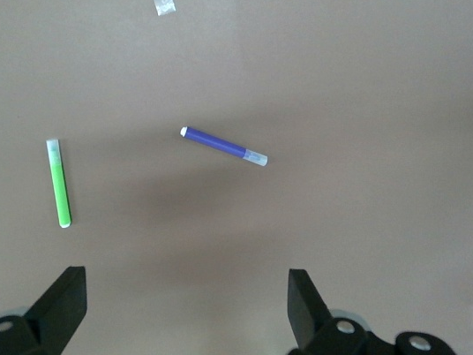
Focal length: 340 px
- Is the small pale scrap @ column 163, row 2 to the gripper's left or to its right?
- left
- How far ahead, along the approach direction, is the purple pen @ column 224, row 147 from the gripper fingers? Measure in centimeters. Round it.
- approximately 33 centimeters
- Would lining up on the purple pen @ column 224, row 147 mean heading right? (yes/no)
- yes
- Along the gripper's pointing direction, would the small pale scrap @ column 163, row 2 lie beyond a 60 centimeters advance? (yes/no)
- no
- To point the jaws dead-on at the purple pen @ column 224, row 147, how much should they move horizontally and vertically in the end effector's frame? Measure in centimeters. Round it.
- 3 centimeters to the right; 3 centimeters up
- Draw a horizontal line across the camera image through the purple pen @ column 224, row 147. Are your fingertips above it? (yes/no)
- no
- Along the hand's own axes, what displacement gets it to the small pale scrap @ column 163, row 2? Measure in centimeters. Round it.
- 5 centimeters to the left; 22 centimeters up; 29 centimeters forward
